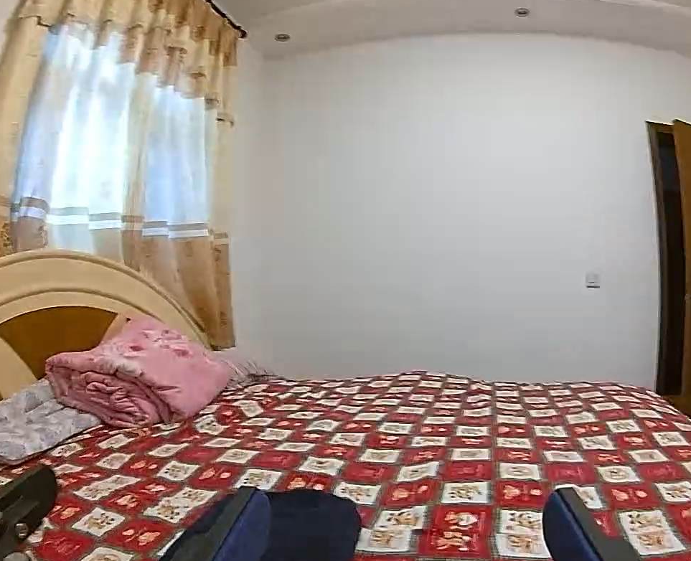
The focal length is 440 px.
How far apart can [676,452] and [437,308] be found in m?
1.79

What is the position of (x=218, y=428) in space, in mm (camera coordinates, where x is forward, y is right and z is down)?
(1087, -344, 375)

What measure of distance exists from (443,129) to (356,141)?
0.53 m

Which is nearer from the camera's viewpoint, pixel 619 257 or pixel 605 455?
pixel 605 455

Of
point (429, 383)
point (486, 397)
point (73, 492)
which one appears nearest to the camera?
point (73, 492)

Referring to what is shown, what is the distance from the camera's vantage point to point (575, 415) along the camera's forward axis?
1023 mm

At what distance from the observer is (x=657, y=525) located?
43.8 cm

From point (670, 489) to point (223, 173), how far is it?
2294 millimetres

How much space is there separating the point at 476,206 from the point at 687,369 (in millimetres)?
1534

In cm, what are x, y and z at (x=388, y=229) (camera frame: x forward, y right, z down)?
(257.1, 24.5, -30.2)

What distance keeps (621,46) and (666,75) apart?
0.35 m

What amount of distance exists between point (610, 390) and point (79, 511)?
149.7 centimetres

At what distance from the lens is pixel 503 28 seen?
2.48m

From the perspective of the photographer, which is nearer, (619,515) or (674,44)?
(619,515)

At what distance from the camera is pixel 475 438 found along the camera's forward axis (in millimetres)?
927

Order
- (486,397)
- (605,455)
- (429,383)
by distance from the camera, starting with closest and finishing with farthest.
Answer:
(605,455), (486,397), (429,383)

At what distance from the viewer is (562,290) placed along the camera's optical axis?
2.30 metres

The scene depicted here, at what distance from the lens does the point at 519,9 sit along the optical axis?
225.1 cm

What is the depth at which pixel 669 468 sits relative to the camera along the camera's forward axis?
61.3 centimetres

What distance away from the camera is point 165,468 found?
0.81m

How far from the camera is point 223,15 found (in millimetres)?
2242

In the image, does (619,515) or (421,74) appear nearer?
(619,515)

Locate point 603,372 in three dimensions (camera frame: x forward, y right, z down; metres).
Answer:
(2.194, 1.478, 0.481)
